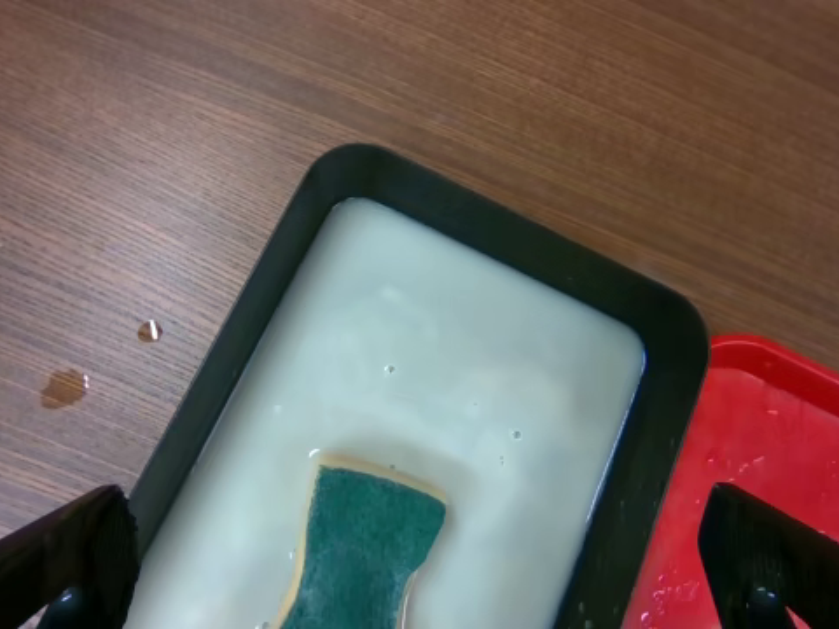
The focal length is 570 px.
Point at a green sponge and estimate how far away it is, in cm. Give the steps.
Pixel: (376, 512)
Edge pixels: (304, 540), (415, 571)
Size in pixels = sqrt((415 - 304)^2 + (571 - 540)^2) = 115 px
Physical size ≈ 4.9 cm
Depth = focal length * physical size / size in pixels = 570 * 4.9 / 115 = 24.3 cm
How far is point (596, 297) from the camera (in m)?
0.269
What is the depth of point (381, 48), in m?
0.298
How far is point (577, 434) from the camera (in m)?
0.264
